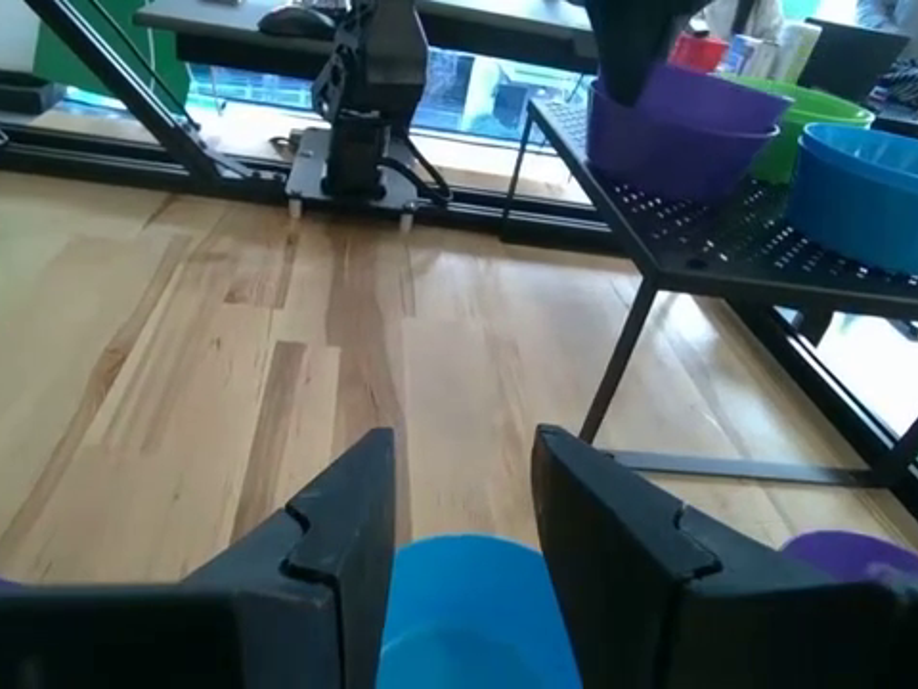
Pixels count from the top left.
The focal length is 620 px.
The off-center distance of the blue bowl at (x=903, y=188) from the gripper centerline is 23.7 centimeters to the right.
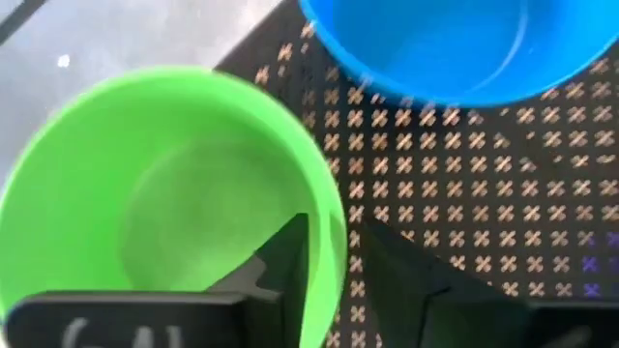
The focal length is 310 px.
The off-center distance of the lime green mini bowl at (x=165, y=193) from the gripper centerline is 8.2 centimeters to the left.
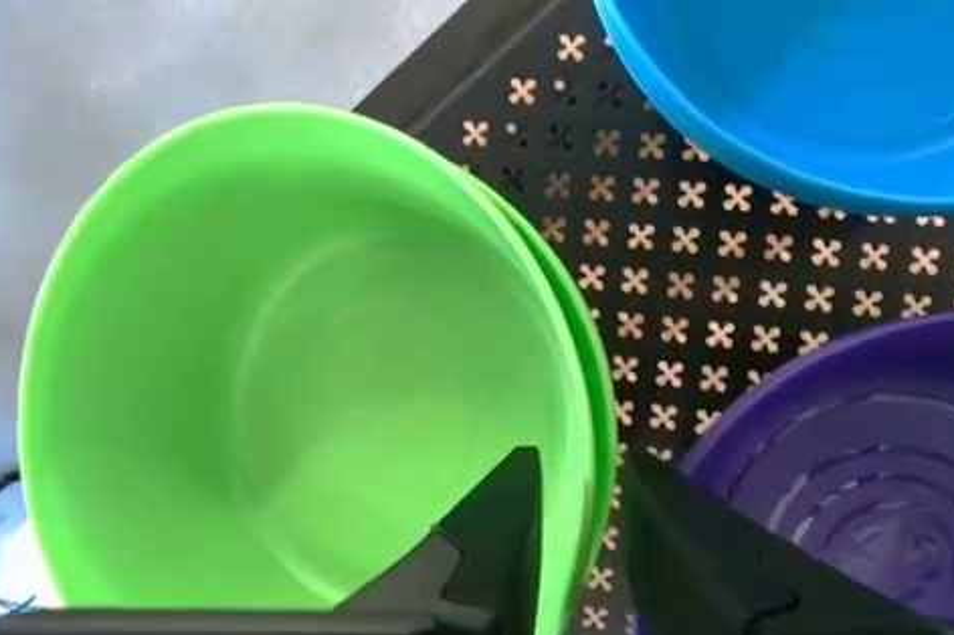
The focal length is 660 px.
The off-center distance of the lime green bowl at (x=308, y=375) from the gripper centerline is 5.8 centimeters to the left.
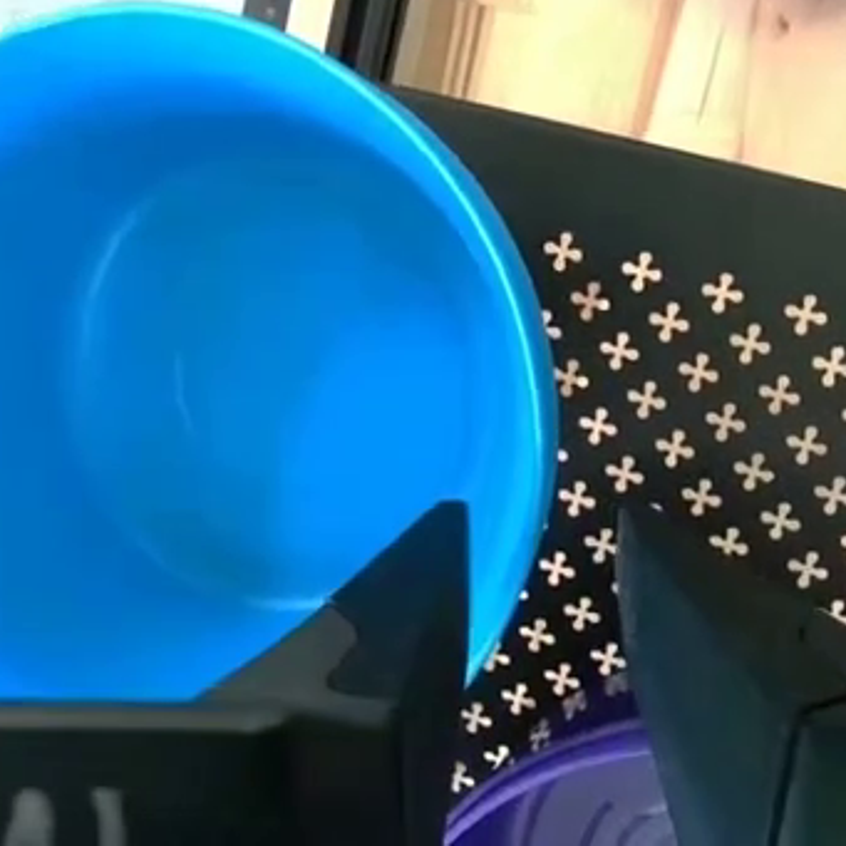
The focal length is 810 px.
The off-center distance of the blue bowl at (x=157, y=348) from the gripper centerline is 7.7 centimeters to the left.
